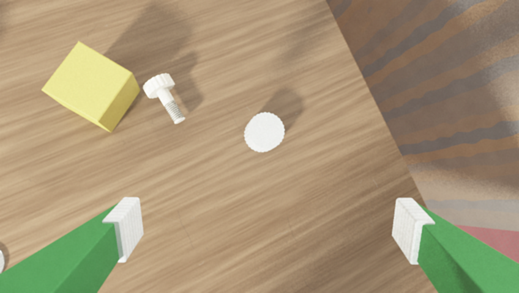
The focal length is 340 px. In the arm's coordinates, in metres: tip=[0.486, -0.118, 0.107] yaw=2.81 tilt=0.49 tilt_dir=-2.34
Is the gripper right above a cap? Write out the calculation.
Cap: at (264, 132)
Going straight down, the gripper lands at: (238, 209)
Gap right in the image ≈ 0.014 m
Gap up in the image ≈ 0.051 m
Image right, in the arm's axes = (cos(yaw), sin(yaw)) = (cos(2.81), sin(2.81)) = (-0.946, 0.326)
Image up, in the arm's axes = (-sin(yaw), cos(yaw)) = (-0.326, -0.946)
Move = gap right × image right + gap up × image up = 0.014 × (-0.946, 0.326) + 0.051 × (-0.326, -0.946) = (-0.030, -0.044) m
New position = tip + move = (0.486, -0.118) + (-0.030, -0.044) = (0.456, -0.162) m
Length of the move = √((-0.030)² + (-0.044)²) = 0.053 m
Lined up (within 0.02 m)? 0.053 ≥ 0.02, so no
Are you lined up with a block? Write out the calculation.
Block: at (93, 86)
Going straight down, the gripper lands at: (238, 209)
Gap right in the image ≈ -0.089 m
Gap up in the image ≈ 0.070 m
Image right, in the arm's axes = (cos(yaw), sin(yaw)) = (cos(2.81), sin(2.81)) = (-0.946, 0.326)
Image up, in the arm's axes = (-sin(yaw), cos(yaw)) = (-0.326, -0.946)
Move = gap right × image right + gap up × image up = -0.089 × (-0.946, 0.326) + 0.070 × (-0.326, -0.946) = (0.061, -0.095) m
New position = tip + move = (0.486, -0.118) + (0.061, -0.095) = (0.547, -0.213) m
Length of the move = √(0.061² + (-0.095)²) = 0.113 m
Lined up (within 0.02 m)? 0.113 ≥ 0.02, so no
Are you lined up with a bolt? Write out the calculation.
Bolt: at (161, 90)
Going straight down, the gripper lands at: (238, 209)
Gap right in the image ≈ -0.053 m
Gap up in the image ≈ 0.077 m
Image right, in the arm's axes = (cos(yaw), sin(yaw)) = (cos(2.81), sin(2.81)) = (-0.946, 0.326)
Image up, in the arm's axes = (-sin(yaw), cos(yaw)) = (-0.326, -0.946)
Move = gap right × image right + gap up × image up = -0.053 × (-0.946, 0.326) + 0.077 × (-0.326, -0.946) = (0.025, -0.090) m
New position = tip + move = (0.486, -0.118) + (0.025, -0.090) = (0.511, -0.208) m
Length of the move = √(0.025² + (-0.090)²) = 0.093 m
Lined up (within 0.02 m)? 0.093 ≥ 0.02, so no
